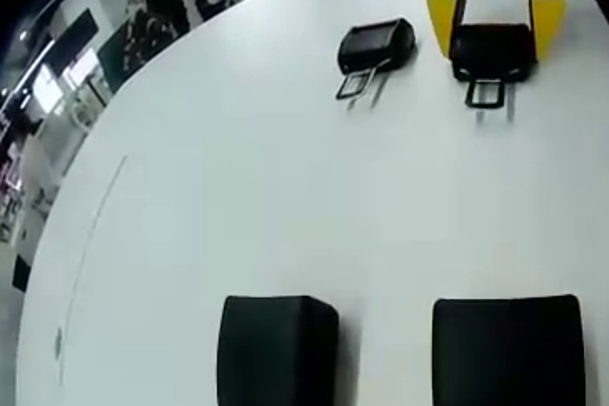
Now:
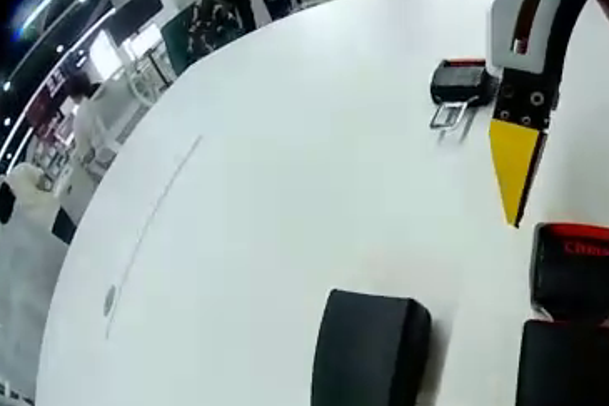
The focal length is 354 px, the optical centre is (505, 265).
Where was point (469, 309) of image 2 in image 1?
[381, 298]
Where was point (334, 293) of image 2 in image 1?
[229, 300]
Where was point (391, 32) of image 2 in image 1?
[307, 15]
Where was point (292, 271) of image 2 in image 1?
[203, 278]
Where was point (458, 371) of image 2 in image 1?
[375, 373]
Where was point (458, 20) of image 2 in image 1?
out of view
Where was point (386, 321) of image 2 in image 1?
[280, 324]
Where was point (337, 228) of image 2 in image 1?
[243, 224]
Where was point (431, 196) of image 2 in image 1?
[337, 174]
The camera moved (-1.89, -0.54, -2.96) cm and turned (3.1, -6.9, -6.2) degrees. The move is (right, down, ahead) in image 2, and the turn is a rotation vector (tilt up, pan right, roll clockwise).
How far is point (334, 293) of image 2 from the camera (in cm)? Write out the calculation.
Same point in image 1: (229, 300)
Lens distortion: too large to triangulate
Estimated depth ≈ 15.5 cm
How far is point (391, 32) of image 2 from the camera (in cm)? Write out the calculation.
Same point in image 1: (307, 15)
Lens distortion: too large to triangulate
Estimated depth ≈ 35.6 cm
